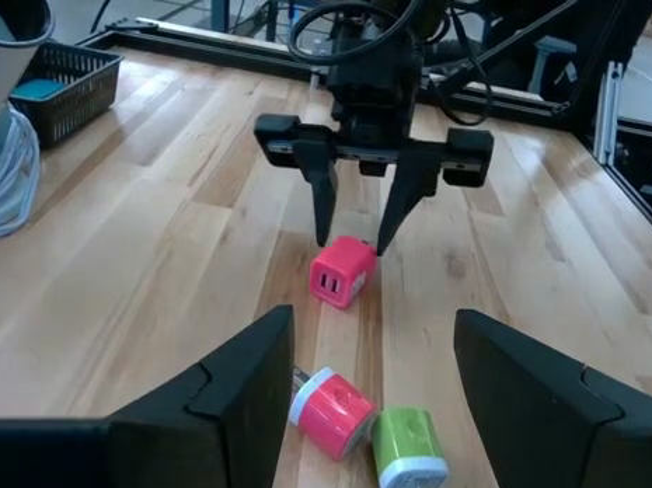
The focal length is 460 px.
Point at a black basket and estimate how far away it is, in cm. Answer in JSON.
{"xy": [75, 62], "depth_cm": 52.4}
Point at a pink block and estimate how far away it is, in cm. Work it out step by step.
Pixel: (342, 267)
Endpoints: (320, 296), (363, 243)
Apparent size = √((363 − 320)² + (296 − 243)²) = 68 px
Physical size ≈ 5.2 cm
Distance = focal length × physical size / apparent size = 460 × 5.2 / 68 = 35.2 cm
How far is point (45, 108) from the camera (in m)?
0.406
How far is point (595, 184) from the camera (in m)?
0.592
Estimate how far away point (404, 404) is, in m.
0.282
